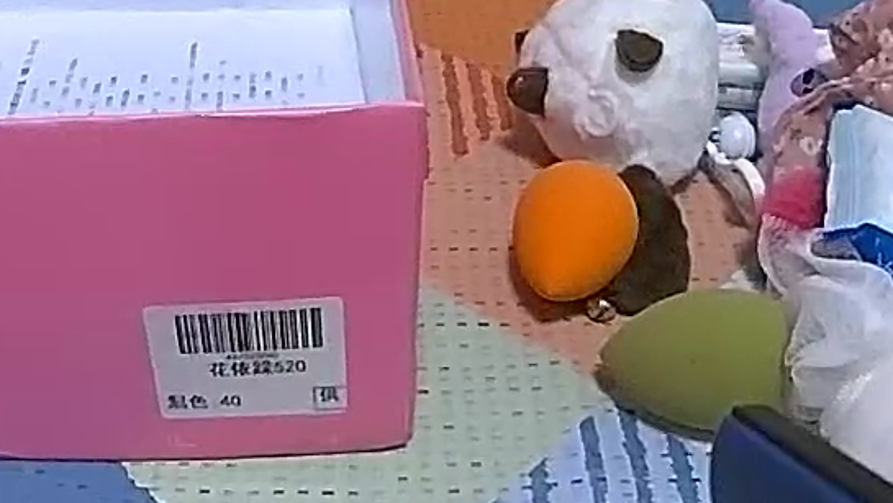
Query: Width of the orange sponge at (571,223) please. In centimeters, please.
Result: 3.9 centimeters
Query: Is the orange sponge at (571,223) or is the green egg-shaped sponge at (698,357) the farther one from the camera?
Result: the orange sponge
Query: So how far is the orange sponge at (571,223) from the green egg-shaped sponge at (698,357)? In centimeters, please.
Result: 6.5 centimeters
